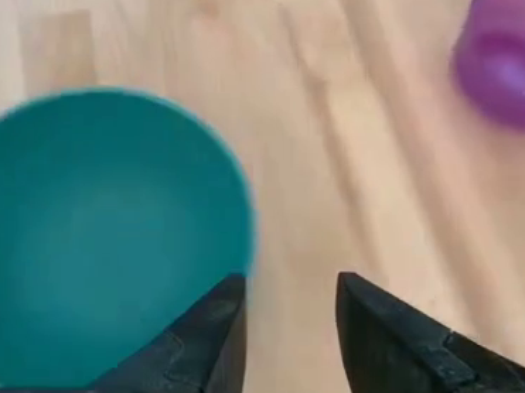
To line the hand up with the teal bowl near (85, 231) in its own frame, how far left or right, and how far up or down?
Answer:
It's 4.4 inches to the left and 1.7 inches down.
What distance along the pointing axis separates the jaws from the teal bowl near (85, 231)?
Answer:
Close to 6.1 inches.
